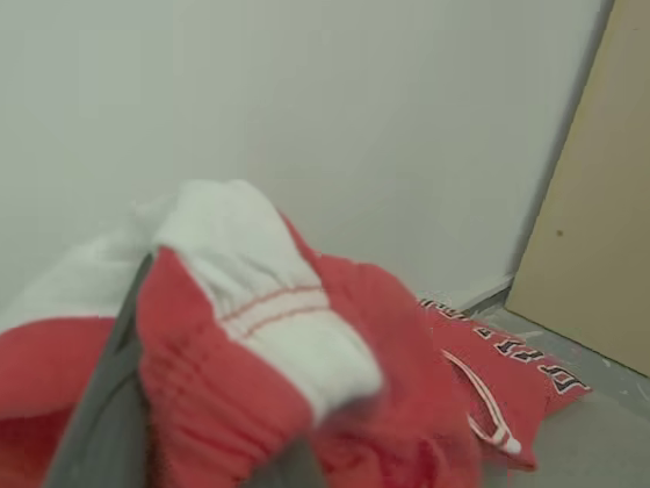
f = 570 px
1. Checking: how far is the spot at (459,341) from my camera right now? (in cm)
The camera is 47.8 cm from the spot at (459,341).
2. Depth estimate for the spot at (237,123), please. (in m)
About 0.590 m.
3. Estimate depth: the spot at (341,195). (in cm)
Roughly 78.7 cm.
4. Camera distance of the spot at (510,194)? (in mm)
Approximately 1226 mm.
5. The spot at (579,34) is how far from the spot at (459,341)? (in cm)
I'd say 92.3 cm.
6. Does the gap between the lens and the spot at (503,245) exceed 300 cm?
Nope
